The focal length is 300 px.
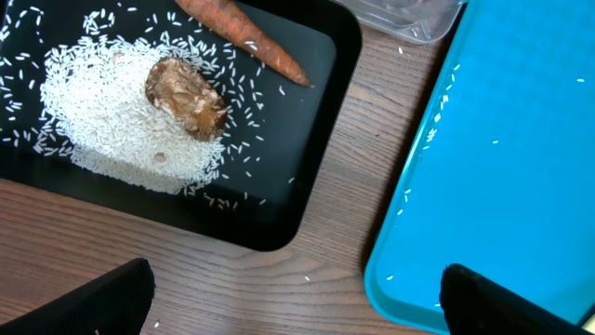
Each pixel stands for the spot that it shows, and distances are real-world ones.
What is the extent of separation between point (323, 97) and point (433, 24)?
0.349ft

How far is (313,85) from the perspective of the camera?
25.0cm

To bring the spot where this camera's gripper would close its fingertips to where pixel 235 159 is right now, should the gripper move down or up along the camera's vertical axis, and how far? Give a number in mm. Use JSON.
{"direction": "up", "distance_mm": 41}

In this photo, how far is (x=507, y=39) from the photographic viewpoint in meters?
0.255

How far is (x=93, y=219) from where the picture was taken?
0.259 metres

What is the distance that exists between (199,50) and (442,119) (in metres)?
0.212

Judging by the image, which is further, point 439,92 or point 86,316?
point 439,92

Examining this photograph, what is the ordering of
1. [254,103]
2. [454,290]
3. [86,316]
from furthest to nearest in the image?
1. [254,103]
2. [454,290]
3. [86,316]

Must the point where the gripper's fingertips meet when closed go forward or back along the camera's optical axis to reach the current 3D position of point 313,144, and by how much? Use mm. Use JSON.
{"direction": "forward", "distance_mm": 160}

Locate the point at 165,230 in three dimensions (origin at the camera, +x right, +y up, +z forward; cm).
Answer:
(-11.7, -5.4, 26.5)

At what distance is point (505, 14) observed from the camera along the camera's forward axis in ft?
0.825

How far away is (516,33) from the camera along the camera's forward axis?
0.835 feet

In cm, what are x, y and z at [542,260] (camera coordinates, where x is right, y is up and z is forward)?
(24.1, -9.0, 29.5)

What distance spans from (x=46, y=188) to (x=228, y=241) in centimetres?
14.8

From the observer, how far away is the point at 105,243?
10.38 inches

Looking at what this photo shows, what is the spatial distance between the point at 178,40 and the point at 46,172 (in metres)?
0.151

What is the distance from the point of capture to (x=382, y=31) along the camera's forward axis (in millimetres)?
245

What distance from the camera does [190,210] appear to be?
0.258 metres

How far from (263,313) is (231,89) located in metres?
0.207

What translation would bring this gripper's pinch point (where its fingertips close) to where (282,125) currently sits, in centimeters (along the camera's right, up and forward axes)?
(-1.3, 7.0, 15.9)

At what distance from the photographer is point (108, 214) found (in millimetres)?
259

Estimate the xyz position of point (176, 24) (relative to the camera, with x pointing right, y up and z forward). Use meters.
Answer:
(-0.095, 0.112, 0.234)

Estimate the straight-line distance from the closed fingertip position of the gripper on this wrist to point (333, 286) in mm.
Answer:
210

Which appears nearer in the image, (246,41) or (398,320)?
(246,41)

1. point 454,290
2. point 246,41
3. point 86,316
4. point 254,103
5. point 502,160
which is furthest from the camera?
point 502,160

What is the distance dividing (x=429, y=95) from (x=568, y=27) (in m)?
0.130
